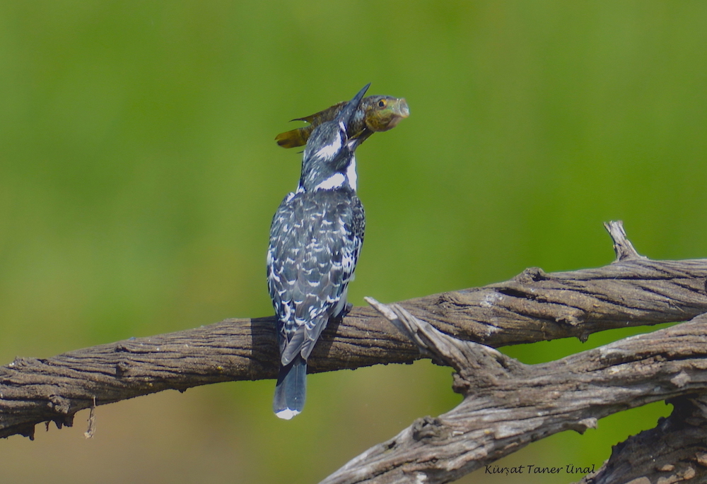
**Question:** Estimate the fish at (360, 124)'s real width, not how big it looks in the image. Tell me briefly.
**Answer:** The fish at (360, 124): about 3.0 centimeters.

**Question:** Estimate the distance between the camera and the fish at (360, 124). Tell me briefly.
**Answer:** Roughly 71.4 centimeters from the viewpoint.

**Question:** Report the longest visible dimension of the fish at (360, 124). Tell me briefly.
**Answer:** Estimated 9.5 centimeters.

